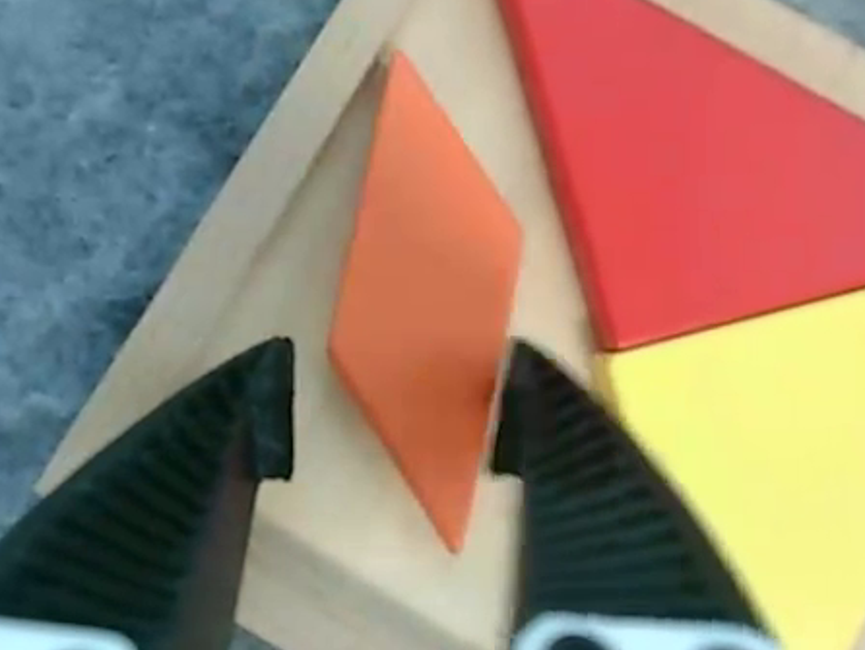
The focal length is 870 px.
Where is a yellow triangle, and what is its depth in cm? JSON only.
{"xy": [774, 455], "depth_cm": 12.7}
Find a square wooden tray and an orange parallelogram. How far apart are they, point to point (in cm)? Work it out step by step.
Square wooden tray: pixel (262, 195), depth ~ 13.4 cm
Orange parallelogram: pixel (429, 301), depth ~ 12.9 cm
Difference in the image plane ~ 3.0 cm
Depth difference = 13.4 - 12.9 = 0.5 cm
Total distance = sqrt(difference in the image plane**2 + depth difference**2) = sqrt(3.0**2 + 0.5**2) = 3.0 cm
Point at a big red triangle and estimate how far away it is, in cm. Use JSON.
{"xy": [708, 204], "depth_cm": 13.1}
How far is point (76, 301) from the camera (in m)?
0.14
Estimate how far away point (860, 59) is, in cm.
13.4
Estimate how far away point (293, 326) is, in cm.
13.7
